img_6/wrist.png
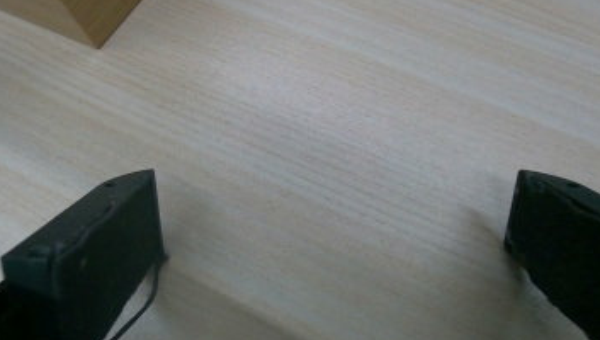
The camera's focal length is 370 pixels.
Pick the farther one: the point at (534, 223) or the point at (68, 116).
the point at (68, 116)

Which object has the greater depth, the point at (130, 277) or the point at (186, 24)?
the point at (186, 24)

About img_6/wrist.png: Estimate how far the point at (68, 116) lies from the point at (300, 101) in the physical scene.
0.071m

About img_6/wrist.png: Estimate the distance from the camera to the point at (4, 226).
0.100m

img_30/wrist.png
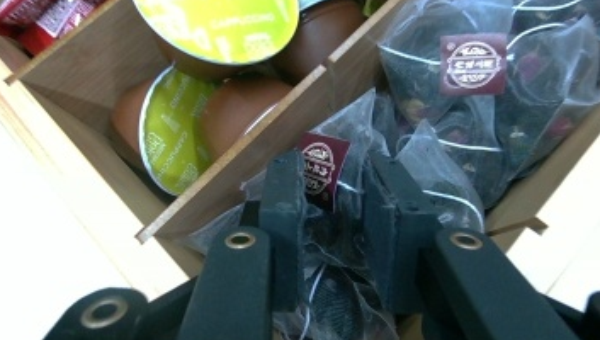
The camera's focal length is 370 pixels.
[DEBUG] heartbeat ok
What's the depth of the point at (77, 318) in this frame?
0.056m

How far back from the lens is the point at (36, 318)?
0.165m

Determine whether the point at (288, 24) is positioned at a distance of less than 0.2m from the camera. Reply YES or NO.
YES

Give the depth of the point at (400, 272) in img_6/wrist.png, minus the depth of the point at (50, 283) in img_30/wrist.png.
-0.073m

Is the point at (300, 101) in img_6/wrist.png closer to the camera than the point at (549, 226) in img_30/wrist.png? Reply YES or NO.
NO

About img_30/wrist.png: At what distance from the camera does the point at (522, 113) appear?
0.115m

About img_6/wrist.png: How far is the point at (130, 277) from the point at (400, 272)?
0.064m

